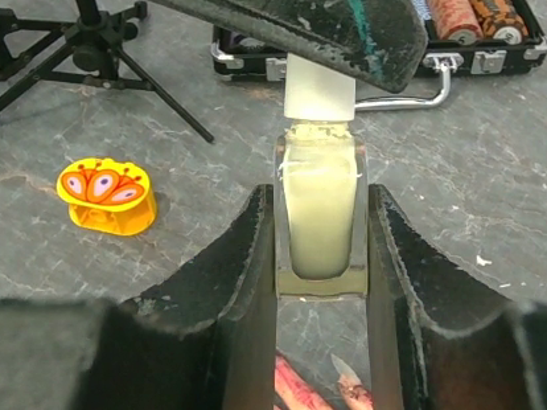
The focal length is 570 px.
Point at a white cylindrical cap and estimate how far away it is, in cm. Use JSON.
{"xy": [320, 90], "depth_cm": 12.7}
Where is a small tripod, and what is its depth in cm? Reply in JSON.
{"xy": [94, 36], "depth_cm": 43.2}
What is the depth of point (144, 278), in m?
0.379
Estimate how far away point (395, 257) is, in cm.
9.6
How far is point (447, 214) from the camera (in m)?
0.427
